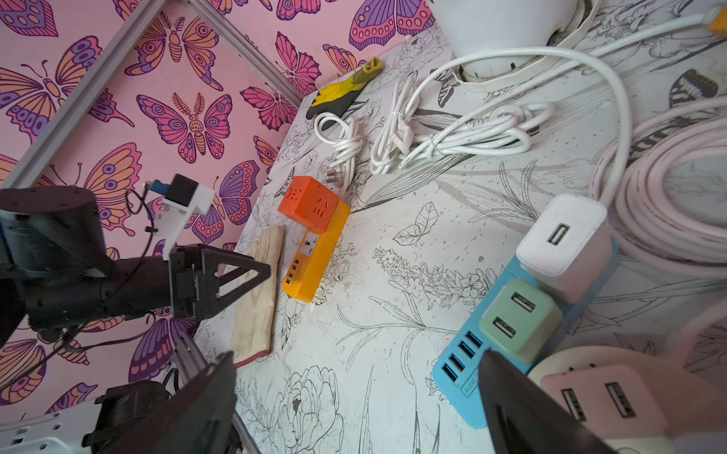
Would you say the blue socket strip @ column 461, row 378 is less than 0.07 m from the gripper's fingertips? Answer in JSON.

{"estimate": false}

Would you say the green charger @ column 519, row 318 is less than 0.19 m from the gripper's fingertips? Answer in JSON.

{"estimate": true}

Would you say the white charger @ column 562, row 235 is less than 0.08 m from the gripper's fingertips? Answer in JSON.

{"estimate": false}

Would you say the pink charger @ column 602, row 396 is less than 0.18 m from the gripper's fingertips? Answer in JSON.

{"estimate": true}

